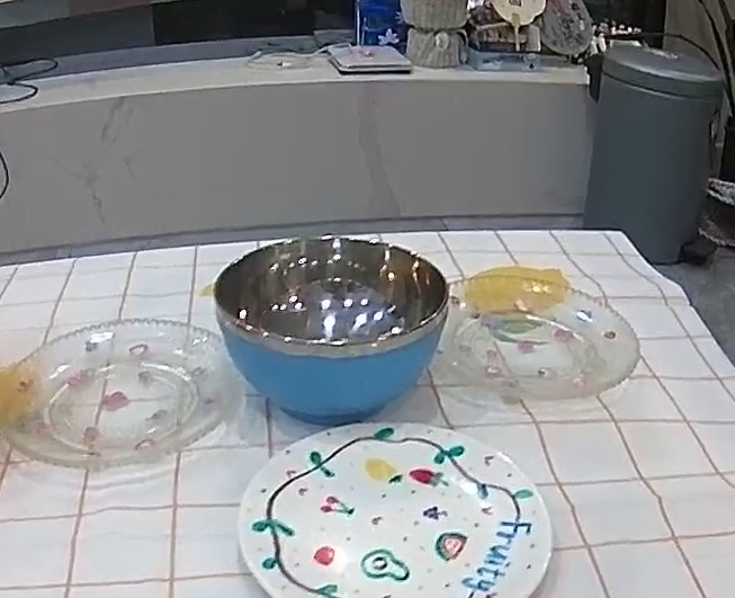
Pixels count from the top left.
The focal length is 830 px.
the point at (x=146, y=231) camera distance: 1.7 metres.
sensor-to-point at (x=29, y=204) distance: 1.6 metres.
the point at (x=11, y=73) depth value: 1.7 metres.
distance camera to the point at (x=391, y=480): 0.4 metres.
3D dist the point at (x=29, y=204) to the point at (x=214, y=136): 0.4 metres.
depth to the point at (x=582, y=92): 1.7 metres.
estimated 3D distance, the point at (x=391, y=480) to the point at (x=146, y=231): 1.3 metres.
